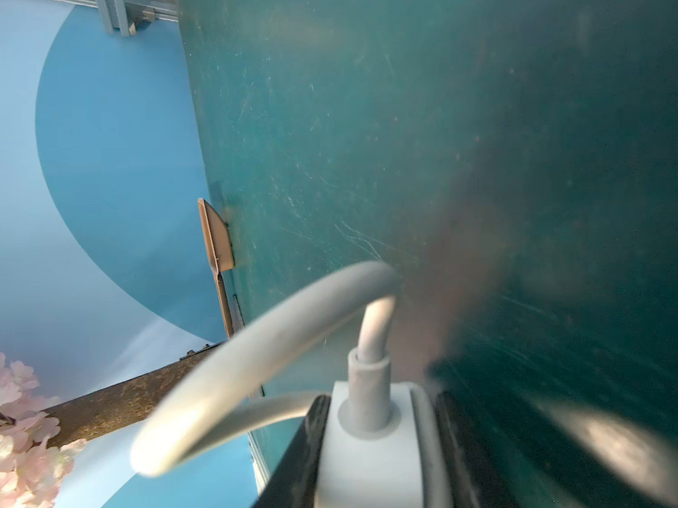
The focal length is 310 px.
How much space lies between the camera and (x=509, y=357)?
0.265 ft

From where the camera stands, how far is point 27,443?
0.386 meters

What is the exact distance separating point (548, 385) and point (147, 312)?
62.4 centimetres

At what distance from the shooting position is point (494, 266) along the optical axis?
0.080 m

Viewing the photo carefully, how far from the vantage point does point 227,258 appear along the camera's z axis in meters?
0.443

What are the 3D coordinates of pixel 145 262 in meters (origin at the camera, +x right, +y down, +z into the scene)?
(-0.318, 0.012, 0.557)

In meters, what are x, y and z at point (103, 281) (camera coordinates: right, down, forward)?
(-0.368, 0.039, 0.538)

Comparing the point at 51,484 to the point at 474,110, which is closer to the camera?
the point at 474,110

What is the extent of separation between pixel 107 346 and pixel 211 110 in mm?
410

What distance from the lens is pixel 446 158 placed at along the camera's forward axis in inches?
3.45

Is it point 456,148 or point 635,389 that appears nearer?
point 635,389

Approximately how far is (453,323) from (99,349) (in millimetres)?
626

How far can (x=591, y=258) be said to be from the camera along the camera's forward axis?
59mm

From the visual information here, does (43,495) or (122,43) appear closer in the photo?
(43,495)

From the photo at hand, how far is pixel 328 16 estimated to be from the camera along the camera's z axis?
0.128 m

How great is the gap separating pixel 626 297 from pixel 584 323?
0.010 m

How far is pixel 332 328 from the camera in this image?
62 millimetres
